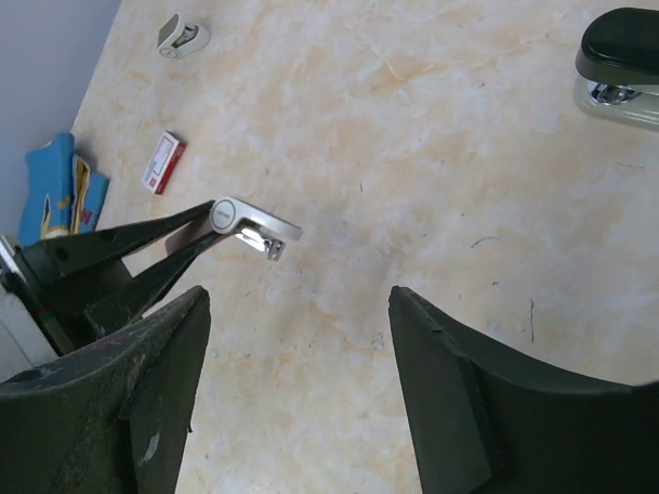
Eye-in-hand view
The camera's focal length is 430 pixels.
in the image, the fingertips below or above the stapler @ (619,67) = below
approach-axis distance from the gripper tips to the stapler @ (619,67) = 10.4 centimetres
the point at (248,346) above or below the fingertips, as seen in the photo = below
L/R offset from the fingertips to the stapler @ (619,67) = right 14.6 centimetres
